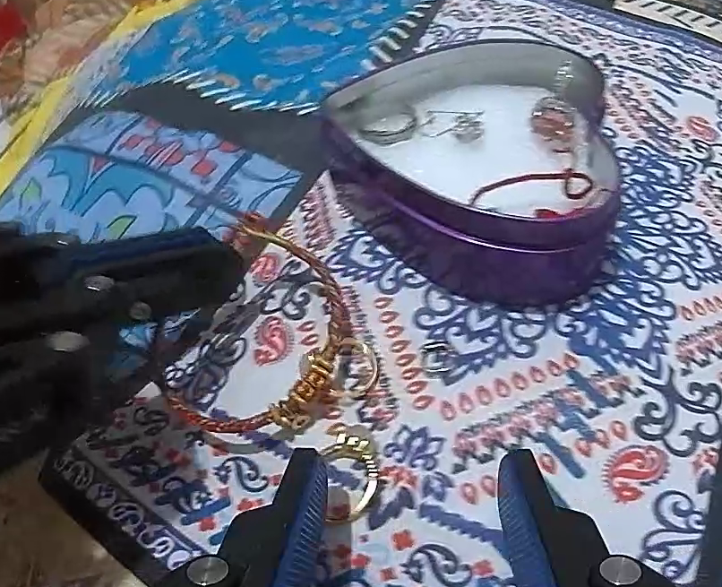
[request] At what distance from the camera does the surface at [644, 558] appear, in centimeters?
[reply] 9.9 centimetres
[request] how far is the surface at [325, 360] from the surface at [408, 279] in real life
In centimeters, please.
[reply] 3.6 centimetres
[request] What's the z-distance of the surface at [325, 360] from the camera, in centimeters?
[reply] 15.6 centimetres
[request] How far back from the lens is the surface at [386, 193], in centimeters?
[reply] 15.4 centimetres
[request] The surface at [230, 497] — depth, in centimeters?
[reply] 13.4 centimetres
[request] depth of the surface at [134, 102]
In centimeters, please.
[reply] 26.3 centimetres
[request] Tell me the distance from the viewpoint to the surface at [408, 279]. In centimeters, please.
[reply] 16.9 centimetres
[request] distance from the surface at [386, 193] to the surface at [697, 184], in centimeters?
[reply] 12.5 centimetres
